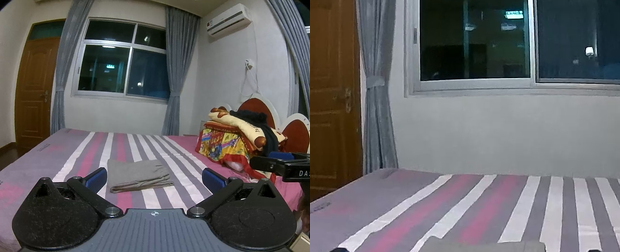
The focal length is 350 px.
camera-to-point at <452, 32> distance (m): 2.45
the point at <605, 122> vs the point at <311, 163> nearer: point at <605, 122>
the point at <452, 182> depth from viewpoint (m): 1.56
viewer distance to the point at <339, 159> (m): 2.58
